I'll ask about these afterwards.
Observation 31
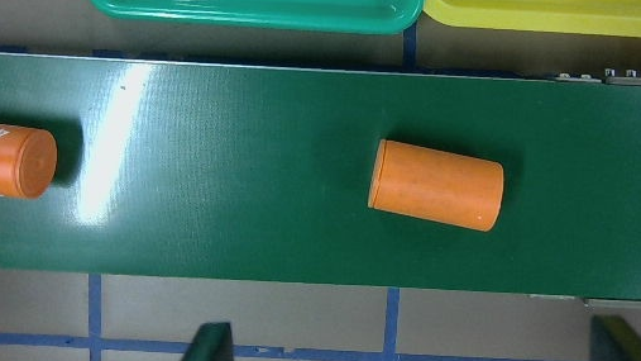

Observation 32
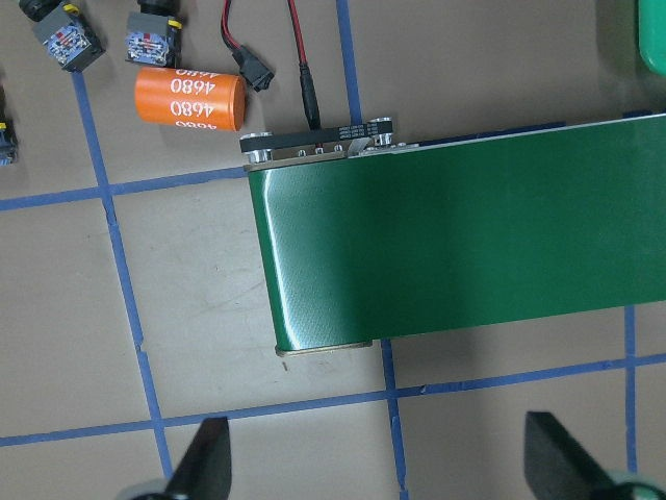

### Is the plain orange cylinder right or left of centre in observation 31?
Right

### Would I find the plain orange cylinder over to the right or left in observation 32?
Left

